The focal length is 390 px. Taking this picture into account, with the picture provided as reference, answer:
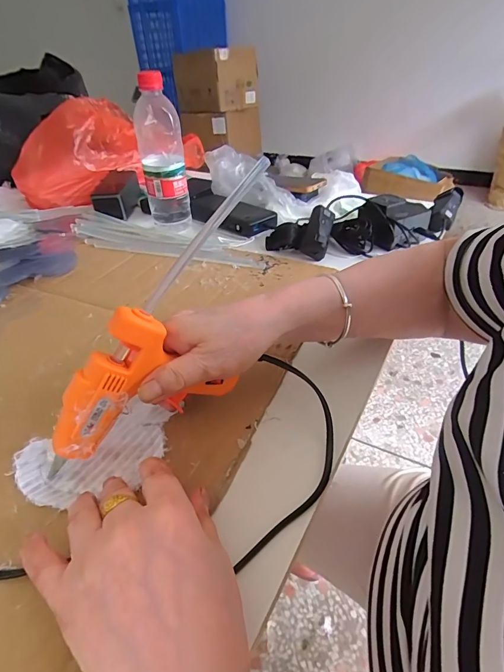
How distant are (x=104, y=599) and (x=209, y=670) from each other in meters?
0.053

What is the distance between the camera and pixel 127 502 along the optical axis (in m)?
0.211

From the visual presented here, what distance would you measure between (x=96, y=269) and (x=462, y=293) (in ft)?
1.503

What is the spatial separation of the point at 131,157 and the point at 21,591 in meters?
0.765

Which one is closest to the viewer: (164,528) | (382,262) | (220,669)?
(220,669)

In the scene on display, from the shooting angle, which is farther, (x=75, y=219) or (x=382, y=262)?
(x=75, y=219)

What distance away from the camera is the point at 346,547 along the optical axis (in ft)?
1.504

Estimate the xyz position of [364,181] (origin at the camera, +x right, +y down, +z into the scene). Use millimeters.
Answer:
(767, -1054, 2622)

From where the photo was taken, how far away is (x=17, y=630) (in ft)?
0.681

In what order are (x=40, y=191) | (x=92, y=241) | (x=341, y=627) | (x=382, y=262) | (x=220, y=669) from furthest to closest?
(x=341, y=627), (x=40, y=191), (x=92, y=241), (x=382, y=262), (x=220, y=669)

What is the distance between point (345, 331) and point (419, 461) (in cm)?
102.2

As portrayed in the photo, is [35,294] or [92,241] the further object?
[92,241]

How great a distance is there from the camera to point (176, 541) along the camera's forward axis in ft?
0.613

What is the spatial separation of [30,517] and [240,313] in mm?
196

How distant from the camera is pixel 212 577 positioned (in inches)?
7.32

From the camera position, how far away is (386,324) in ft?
1.110

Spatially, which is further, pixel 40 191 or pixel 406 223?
pixel 40 191

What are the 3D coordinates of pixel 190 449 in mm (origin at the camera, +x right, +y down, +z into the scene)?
(-47, 87, 294)

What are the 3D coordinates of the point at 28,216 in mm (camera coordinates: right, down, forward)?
(-403, -215, 691)

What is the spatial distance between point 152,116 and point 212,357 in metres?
0.425

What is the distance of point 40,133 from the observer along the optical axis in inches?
28.88

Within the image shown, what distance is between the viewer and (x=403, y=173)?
2.567 metres

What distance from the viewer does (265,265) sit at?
51.9 centimetres
